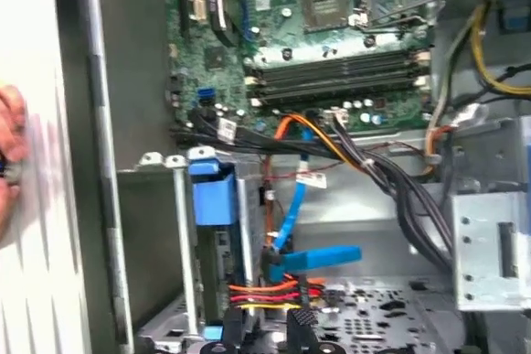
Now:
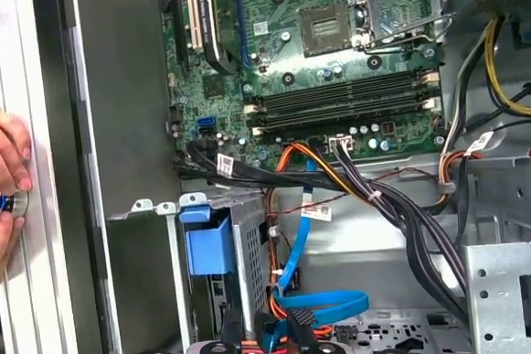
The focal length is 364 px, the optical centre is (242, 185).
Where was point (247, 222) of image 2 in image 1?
[248, 181]
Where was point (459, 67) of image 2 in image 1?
[447, 49]
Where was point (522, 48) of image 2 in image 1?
[505, 34]
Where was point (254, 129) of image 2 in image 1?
[253, 100]
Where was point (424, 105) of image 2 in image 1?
[415, 82]
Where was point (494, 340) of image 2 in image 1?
[474, 281]
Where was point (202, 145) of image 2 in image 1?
[203, 114]
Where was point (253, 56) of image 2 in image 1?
[254, 30]
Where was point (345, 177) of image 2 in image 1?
[341, 146]
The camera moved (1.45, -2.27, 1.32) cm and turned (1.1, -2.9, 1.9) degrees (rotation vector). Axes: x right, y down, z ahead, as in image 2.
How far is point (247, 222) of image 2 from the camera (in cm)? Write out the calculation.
Same point in image 1: (248, 181)
Lens distortion: small
Corrected for the turn = (248, 181) rotated by (-1.1, 2.9, -1.9) degrees = (266, 187)
Parallax in y = 187 − 222 = -35 px
Pixels from centre = 187 − 185 = 2 px
Depth = (focal length × move down − pixels from centre × move ahead) / parallax = (364 × (-2.27) − 2 × 1.32) / (-35) = (-826.28 − 2.64) / (-35) = -828.92 / (-35) = 23.7 cm
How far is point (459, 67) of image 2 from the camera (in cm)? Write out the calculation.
Same point in image 1: (447, 49)
Lens distortion: small
Corrected for the turn = (447, 49) rotated by (-1.1, 2.9, -1.9) degrees = (466, 46)
Parallax in y = 46 − 67 = -21 px
Pixels from centre = 46 − 185 = -139 px
Depth = (focal length × move down − pixels from centre × move ahead) / parallax = (364 × (-2.27) − (-139) × 1.32) / (-21) = (-826.28 − (-183.48)) / (-21) = -642.8 / (-21) = 30.6 cm
